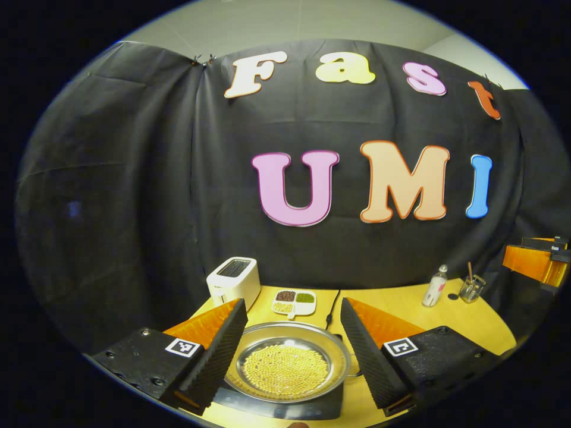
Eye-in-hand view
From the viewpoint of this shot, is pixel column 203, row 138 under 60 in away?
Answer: yes
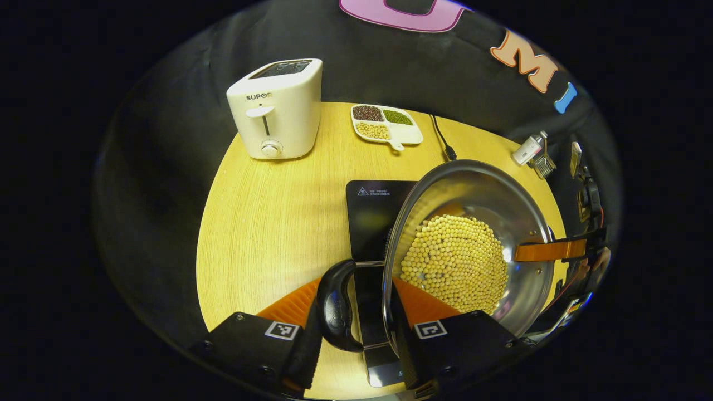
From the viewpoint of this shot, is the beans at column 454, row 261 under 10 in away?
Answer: yes
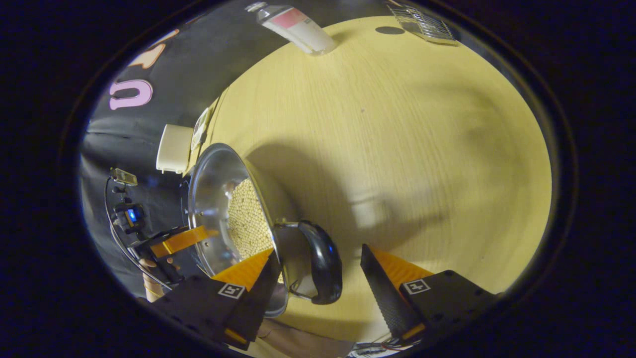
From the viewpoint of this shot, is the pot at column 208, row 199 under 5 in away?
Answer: no
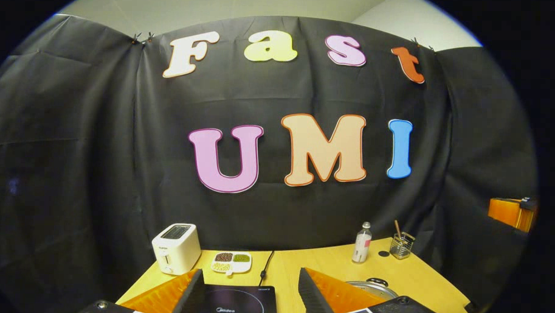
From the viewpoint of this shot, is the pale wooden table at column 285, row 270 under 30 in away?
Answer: yes
